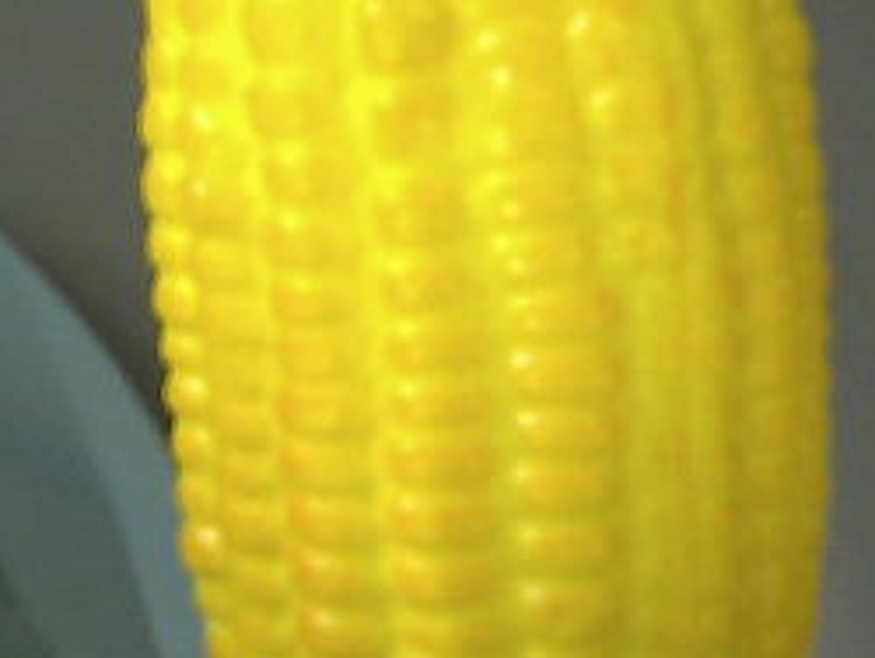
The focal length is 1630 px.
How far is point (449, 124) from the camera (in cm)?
11.2
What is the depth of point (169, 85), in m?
0.12
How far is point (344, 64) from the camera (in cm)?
11.2
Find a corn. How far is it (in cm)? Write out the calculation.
Position in the image: (484, 162)
Edges: (168, 386), (825, 343)
Apparent size = √((825 − 168)² + (386 − 343)²) = 658 px
True size ≈ 4.9 cm
Depth = focal length × true size / apparent size = 1630 × 4.9 / 658 = 12.1 cm
